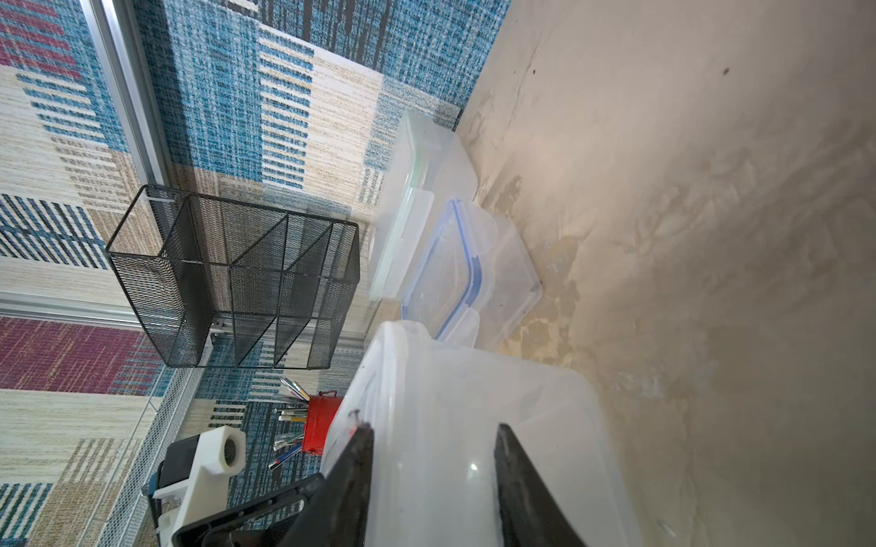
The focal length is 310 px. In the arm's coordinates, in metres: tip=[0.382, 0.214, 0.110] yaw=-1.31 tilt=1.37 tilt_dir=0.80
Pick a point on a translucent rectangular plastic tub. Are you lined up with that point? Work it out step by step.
Translucent rectangular plastic tub: at (472, 295)
Spot straight below the gripper: (435, 446)
Offset right in the picture ≈ -0.043 m, ignoring height (the point only appears right of the landing spot because of the viewpoint)
Offset up in the picture ≈ 0.076 m
Picture right, in the arm's axes = (cos(yaw), sin(yaw)) = (cos(-1.31), sin(-1.31)) = (0.258, -0.966)
Picture up, in the arm's axes = (-sin(yaw), cos(yaw)) = (0.966, 0.258)
Move = offset right · picture right + offset up · picture up = -0.043 · (0.258, -0.966) + 0.076 · (0.966, 0.258) = (0.062, 0.061) m
New position = tip + move = (0.382, 0.214) + (0.062, 0.061) = (0.444, 0.275) m
Length of the move = √(0.062² + 0.061²) = 0.087 m
Lined up (within 0.02 m)? 0.087 ≥ 0.02, so no
